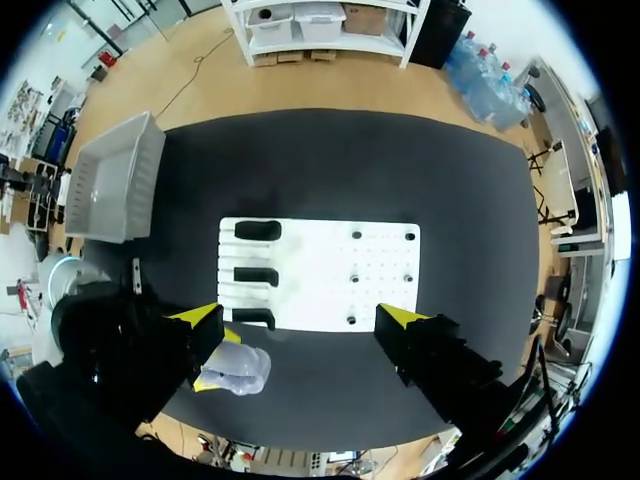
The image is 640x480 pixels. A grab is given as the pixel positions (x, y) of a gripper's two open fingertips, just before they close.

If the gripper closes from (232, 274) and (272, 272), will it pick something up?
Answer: No

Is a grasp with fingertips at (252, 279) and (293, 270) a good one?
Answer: No

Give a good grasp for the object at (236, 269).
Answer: [[259, 288], [260, 259]]

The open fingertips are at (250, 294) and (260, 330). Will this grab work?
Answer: Yes

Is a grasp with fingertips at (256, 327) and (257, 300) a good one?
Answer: Yes

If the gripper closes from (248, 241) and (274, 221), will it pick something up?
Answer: No

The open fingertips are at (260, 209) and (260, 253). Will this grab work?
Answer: Yes

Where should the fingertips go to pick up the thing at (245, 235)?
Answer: [[260, 248], [261, 214]]

